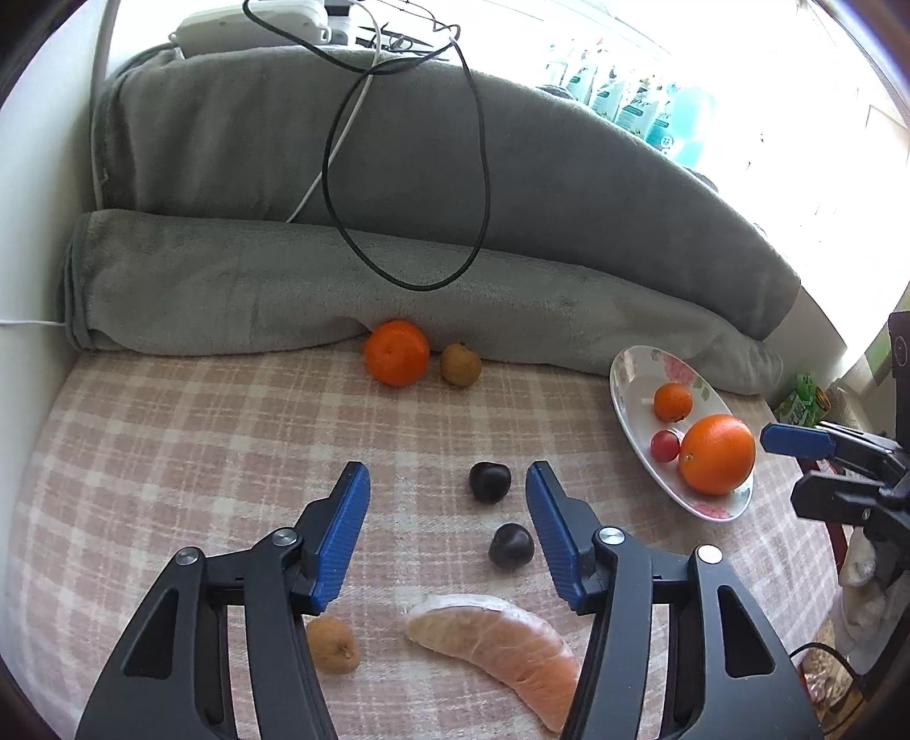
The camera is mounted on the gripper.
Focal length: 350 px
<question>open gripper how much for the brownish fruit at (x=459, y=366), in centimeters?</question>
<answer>3 centimeters.</answer>
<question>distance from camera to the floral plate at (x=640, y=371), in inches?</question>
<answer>11 inches.</answer>
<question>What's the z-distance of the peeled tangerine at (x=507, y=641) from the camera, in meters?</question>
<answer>0.12 meters.</answer>
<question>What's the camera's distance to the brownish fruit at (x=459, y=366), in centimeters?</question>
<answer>23 centimeters.</answer>
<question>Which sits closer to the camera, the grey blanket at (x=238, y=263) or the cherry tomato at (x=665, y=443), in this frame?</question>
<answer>The grey blanket.</answer>
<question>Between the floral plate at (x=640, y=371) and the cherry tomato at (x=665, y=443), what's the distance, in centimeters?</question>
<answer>8 centimeters.</answer>
